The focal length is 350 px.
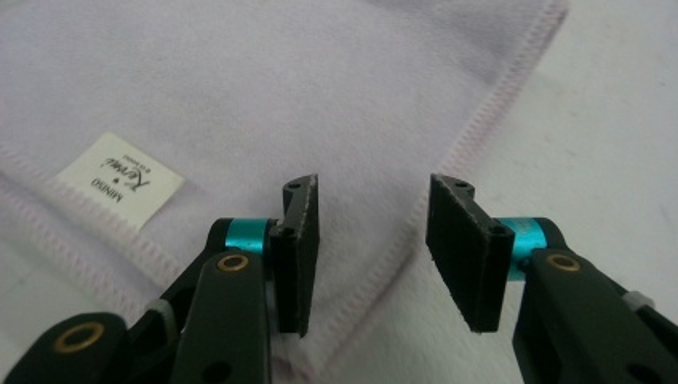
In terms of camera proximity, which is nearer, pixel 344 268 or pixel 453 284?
pixel 453 284

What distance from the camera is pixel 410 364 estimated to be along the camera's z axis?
0.114 m

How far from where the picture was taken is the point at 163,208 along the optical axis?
4.52 inches

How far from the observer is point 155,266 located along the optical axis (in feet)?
0.332

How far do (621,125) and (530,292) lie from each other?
0.145 metres

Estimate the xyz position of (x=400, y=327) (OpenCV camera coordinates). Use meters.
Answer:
(0.021, 0.047, 0.119)

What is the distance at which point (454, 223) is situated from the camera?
0.082 metres

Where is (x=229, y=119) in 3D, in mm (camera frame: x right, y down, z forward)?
(-42, -28, 135)

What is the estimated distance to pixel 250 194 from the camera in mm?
120

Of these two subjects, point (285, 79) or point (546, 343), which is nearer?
point (546, 343)

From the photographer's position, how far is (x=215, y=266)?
0.219 ft

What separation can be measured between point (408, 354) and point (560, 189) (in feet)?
0.309

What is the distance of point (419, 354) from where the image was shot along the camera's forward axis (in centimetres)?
11.5

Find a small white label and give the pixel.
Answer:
(119, 181)

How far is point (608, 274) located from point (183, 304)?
5.71 inches

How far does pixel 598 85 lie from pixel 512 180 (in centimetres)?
8.0

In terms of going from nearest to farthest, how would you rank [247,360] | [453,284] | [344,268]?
[247,360] → [453,284] → [344,268]

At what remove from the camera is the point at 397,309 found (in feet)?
0.399
